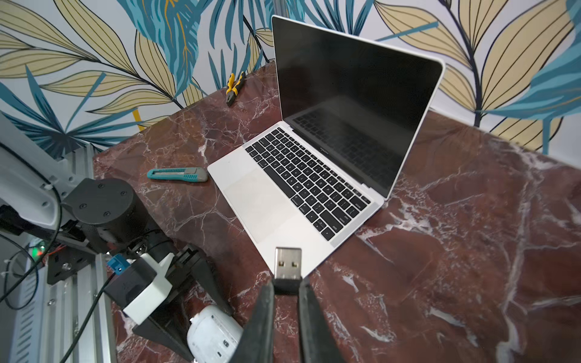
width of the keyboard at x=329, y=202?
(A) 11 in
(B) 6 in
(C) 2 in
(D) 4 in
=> D
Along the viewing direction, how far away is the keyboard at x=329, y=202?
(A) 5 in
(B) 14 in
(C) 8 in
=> B
